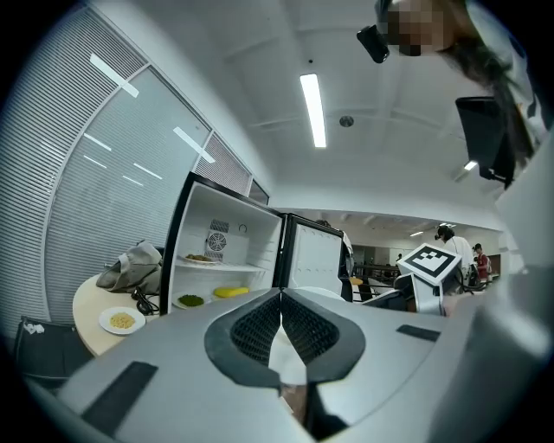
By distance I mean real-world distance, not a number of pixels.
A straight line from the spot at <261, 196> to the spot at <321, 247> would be 2.58 meters long.
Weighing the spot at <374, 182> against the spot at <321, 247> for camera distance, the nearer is the spot at <321, 247>.
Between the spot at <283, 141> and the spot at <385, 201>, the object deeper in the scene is the spot at <283, 141>.
